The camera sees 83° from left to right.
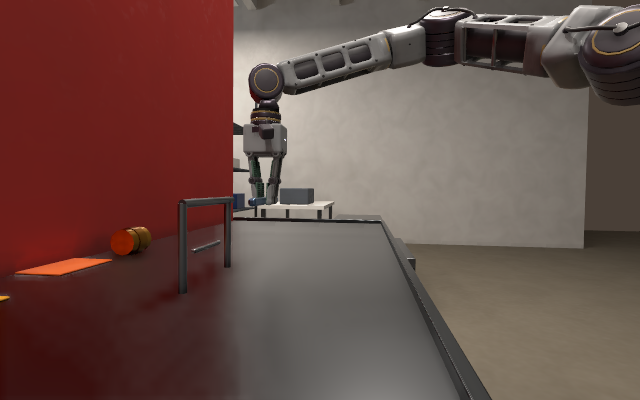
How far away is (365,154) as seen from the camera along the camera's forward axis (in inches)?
251.61

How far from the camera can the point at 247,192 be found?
668.0 cm

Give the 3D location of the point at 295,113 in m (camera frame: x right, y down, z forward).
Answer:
(-0.444, -1.569, 6.522)

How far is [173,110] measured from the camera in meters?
1.042

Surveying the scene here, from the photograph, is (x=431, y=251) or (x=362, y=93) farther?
(x=362, y=93)

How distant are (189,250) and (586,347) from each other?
2518 mm

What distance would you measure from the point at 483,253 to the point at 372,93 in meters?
3.230

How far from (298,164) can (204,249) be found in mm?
5782

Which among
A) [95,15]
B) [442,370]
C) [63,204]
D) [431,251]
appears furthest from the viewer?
[431,251]

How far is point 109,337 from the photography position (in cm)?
34.0

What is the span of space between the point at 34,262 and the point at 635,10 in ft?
3.205

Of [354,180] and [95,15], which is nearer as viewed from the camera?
[95,15]

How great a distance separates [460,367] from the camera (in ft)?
0.850

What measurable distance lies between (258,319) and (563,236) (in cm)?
701.9

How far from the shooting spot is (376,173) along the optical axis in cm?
637.8

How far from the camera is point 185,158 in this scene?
3.659 feet

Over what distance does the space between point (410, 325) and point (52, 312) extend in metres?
0.397

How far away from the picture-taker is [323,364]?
0.292m

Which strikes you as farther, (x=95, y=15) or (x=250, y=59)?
(x=250, y=59)

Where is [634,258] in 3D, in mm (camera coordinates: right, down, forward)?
(4517, 840, 5164)

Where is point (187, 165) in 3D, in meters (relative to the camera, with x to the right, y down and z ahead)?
(-0.416, -0.108, 1.129)

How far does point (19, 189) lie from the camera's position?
1.904 feet

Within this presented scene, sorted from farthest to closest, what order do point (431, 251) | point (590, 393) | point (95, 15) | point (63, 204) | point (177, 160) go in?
point (431, 251) → point (590, 393) → point (177, 160) → point (95, 15) → point (63, 204)
